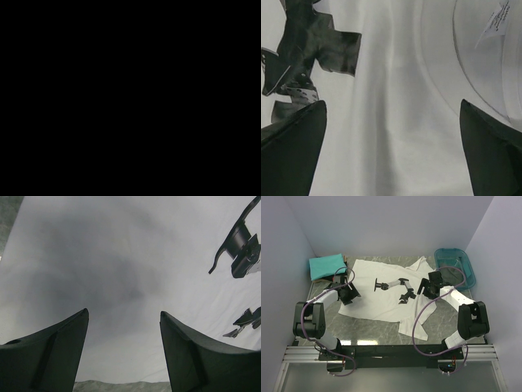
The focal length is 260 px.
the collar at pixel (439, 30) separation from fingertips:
2.7 inches.
